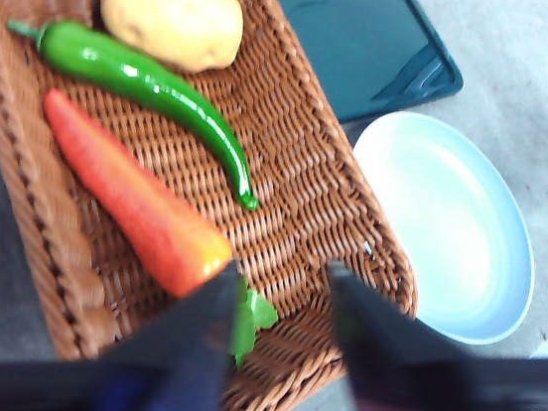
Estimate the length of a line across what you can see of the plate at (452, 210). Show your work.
Real span ≈ 20.7 cm
Edge pixels: (410, 112), (498, 340)
Span in pixels = sqrt((498 - 410)^2 + (340 - 112)^2) = 244 px
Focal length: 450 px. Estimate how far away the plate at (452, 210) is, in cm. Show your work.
Depth = focal length * real span / span in pixels = 450 * 20.7 / 244 = 38.2 cm
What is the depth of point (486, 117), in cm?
52.2
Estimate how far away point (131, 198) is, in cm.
24.3
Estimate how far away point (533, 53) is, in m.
0.66
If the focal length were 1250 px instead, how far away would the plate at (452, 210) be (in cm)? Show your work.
Depth = focal length * real span / span in pixels = 1250 * 20.7 / 244 = 106.0 cm
